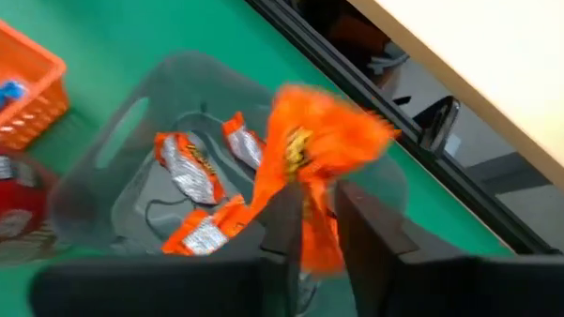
Prompt: How far does the TCP still need to travel forward to reach the level of the orange tray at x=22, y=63 in cm? No need to be exact. Just the number.
Response: 14

Prompt: teleop check: sideways distance from claw to the orange tray in cm? No need to be exact.
Response: 21 left

Prompt: If I want the jaws centered on the orange tray vertically in the wrist view, how far up or down do I go in cm? No need to be exact.
Response: 4 up

